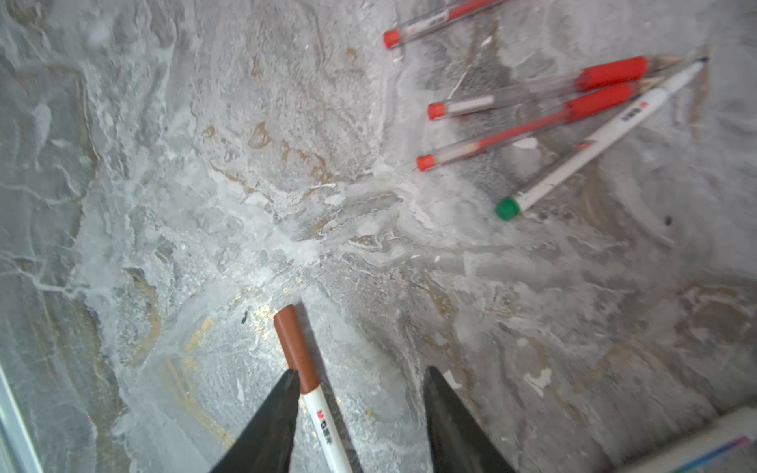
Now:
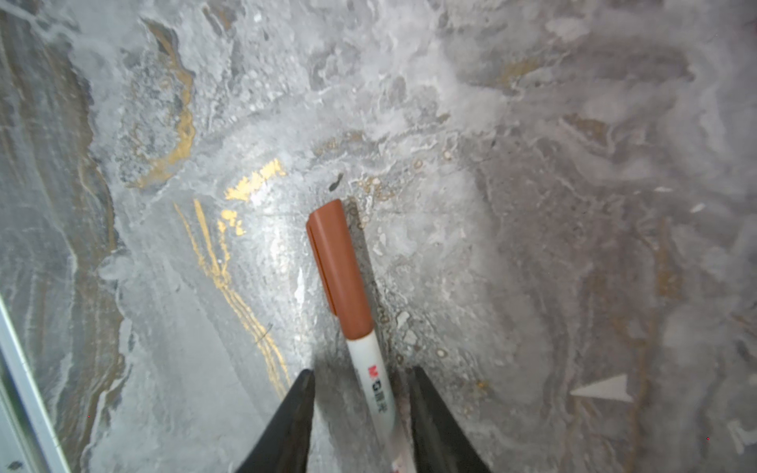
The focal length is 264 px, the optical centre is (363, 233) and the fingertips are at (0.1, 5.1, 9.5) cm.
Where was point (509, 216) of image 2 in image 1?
[343, 300]
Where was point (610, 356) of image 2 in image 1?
[435, 361]
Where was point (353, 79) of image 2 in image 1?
[239, 259]
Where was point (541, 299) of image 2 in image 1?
[380, 341]
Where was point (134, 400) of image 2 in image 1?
out of view
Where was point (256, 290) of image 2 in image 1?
[213, 403]
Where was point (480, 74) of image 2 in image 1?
[301, 234]
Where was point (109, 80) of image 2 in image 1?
[108, 307]
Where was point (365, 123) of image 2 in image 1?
[251, 279]
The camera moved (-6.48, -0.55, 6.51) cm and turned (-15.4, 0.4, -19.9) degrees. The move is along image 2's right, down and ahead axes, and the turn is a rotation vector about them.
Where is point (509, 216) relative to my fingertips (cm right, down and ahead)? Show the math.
Match in image 1: (343, 300)
Lens distortion: small
With the camera's turn undone = (343, 300) rotated by (15.4, -0.4, 19.9) degrees = (333, 218)
Disparity in x = 333 − 509 = -176 px
Pixels from centre = 333 − 363 = -30 px
Depth = (focal length × move right − pixels from centre × move ahead) ÷ disparity = (264 × (-6.48) − (-30) × 6.51) ÷ (-176) = (-1710.72 − (-195.3)) ÷ (-176) = -1515.42 ÷ (-176) = 8.6 cm
Right of the camera = (x − centre x) × depth ÷ focal length = (509 − 363) × 8.6 ÷ 264 = 4.8 cm
Down from the camera = (y − centre y) × depth ÷ focal length = (216 − 233) × 8.6 ÷ 264 = -0.6 cm
From the fingertips = (right, down, depth) − fingertips = (4.8, -0.6, 8.6) − (0.1, 5.1, 9.5) = (4.7, -5.7, -0.9) cm
If I closed now, would that point be between the fingertips? no
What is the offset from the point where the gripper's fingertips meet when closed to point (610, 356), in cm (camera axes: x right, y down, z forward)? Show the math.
Match in image 1: (435, 361)
Lens distortion: small
With the camera's turn undone = (435, 361) rotated by (15.4, -0.4, 19.9) degrees = (395, 297)
Disparity in x = 395 − 610 = -215 px
Pixels from centre = 395 − 363 = 32 px
Depth = (focal length × move right − pixels from centre × move ahead) ÷ disparity = (264 × (-6.48) − 32 × 6.51) ÷ (-215) = (-1710.72 − 208.32) ÷ (-215) = -1919.04 ÷ (-215) = 8.9 cm
Right of the camera ≈ 8.4 cm
Down from the camera ≈ 3.9 cm
From the fingertips = (right, down, depth) − fingertips = (8.4, 3.9, 8.9) − (0.1, 5.1, 9.5) = (8.3, -1.2, -0.6) cm
If I closed now, would that point be between the fingertips? no
